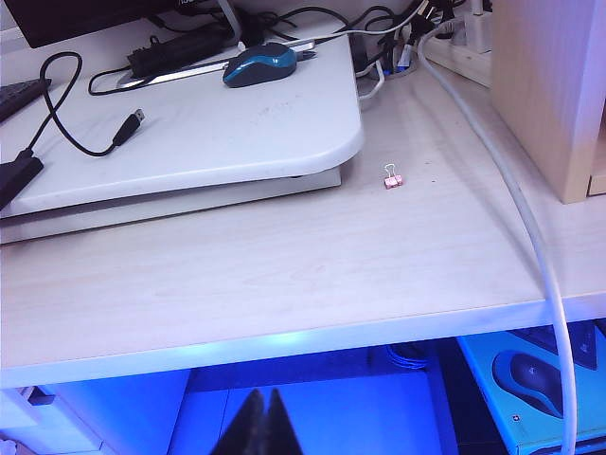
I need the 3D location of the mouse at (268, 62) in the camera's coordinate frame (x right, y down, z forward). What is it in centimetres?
(-4.9, -20.1, 52.8)
